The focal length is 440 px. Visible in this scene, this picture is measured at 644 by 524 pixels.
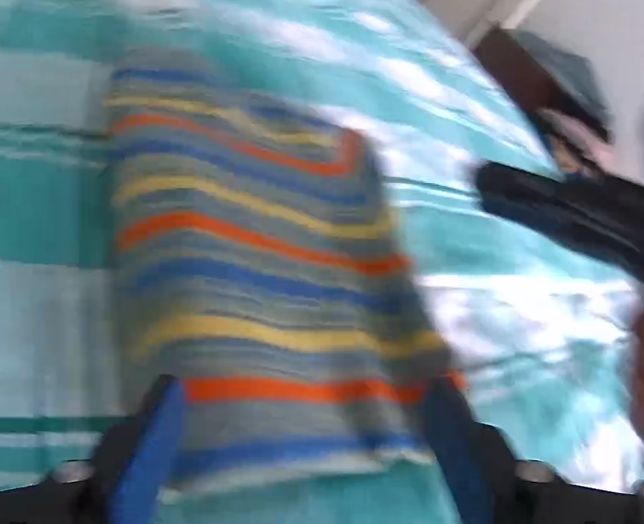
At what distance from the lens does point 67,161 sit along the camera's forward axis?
0.729 feet

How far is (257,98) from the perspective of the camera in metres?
0.343

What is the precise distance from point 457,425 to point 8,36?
1.222ft

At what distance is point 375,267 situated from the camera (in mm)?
304

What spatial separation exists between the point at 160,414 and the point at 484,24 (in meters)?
2.824

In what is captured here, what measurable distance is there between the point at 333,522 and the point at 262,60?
37.7cm

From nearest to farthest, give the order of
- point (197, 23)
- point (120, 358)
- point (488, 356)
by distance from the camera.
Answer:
point (120, 358) → point (488, 356) → point (197, 23)

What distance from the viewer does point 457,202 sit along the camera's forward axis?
1.365ft

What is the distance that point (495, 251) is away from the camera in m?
0.406

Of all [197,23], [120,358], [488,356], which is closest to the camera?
[120,358]

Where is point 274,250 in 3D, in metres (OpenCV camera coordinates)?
(-0.028, -0.007, 0.261)

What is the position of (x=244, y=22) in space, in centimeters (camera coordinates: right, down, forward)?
(-8.1, -25.6, 42.0)

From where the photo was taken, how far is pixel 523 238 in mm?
456

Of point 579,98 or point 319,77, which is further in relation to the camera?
point 579,98

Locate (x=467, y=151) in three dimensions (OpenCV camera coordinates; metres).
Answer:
(0.176, -0.133, 0.506)

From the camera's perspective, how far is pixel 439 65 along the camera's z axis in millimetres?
694

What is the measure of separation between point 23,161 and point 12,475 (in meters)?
0.169

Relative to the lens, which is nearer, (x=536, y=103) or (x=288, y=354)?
(x=288, y=354)

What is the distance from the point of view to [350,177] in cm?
35.0

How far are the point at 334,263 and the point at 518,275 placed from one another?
0.220m

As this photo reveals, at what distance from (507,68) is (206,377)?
203.3 centimetres

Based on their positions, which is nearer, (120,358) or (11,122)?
(120,358)

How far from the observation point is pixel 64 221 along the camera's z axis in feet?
0.661
